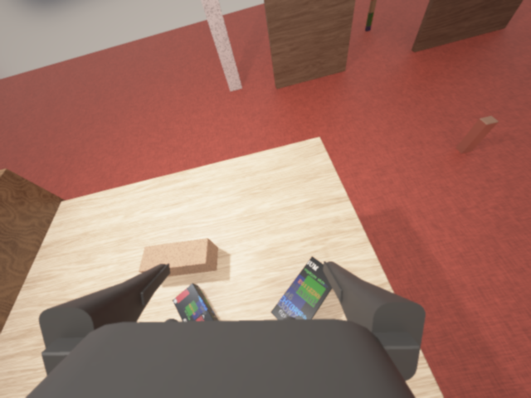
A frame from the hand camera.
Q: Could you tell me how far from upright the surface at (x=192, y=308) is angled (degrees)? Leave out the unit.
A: 90
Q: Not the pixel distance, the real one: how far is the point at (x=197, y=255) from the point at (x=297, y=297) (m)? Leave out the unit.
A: 0.230
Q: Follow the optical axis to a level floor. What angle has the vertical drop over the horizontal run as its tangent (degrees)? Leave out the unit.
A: 56
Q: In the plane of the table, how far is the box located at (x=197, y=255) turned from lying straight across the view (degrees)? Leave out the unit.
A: 4
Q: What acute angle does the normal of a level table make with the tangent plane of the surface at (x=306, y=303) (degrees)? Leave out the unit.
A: 90
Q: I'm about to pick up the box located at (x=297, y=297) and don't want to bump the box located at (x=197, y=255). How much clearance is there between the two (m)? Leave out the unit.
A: 0.166
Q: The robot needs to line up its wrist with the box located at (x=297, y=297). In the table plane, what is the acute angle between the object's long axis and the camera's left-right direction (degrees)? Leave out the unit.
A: 49
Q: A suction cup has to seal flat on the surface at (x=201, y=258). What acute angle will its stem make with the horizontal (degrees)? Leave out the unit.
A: 89
